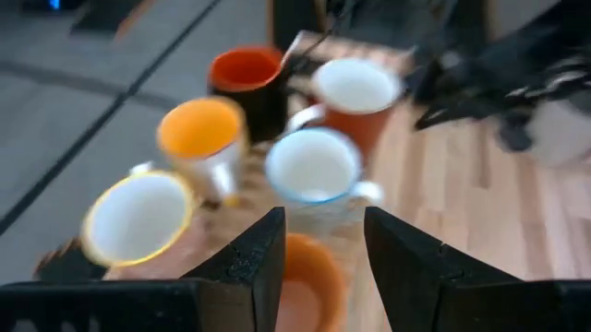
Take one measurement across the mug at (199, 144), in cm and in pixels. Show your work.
True span ≈ 9.8 cm
Opposite edges: (192, 184), (209, 98)
Apparent span = sqrt((209 - 192)^2 + (184 - 98)^2) = 88 px
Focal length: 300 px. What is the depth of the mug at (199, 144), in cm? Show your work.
Depth = focal length * true span / apparent span = 300 * 9.8 / 88 = 33.4 cm
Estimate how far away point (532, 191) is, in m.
0.422
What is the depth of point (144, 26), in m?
2.178
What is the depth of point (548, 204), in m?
0.411
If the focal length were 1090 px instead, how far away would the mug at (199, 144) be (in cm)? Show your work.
Depth = focal length * true span / apparent span = 1090 * 9.8 / 88 = 121.4 cm
